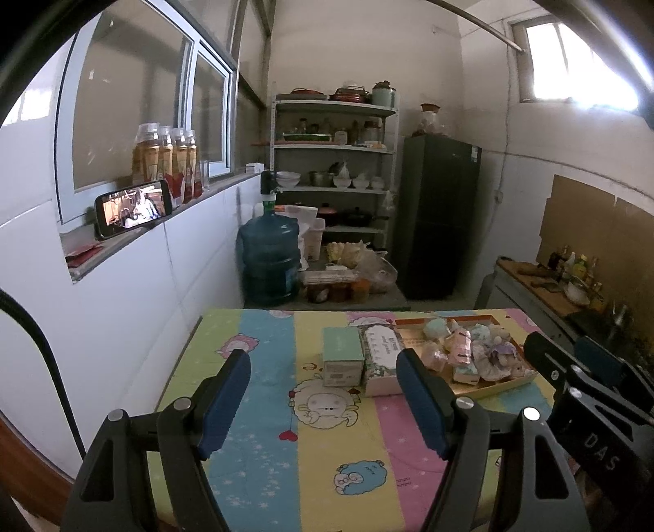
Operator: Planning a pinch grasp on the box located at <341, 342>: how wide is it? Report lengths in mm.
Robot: 66
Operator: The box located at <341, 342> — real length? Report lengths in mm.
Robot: 105
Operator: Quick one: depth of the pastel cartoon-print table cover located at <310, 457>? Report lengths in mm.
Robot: 294
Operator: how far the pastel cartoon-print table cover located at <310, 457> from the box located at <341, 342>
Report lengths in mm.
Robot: 200
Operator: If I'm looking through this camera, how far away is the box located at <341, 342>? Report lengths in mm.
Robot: 423
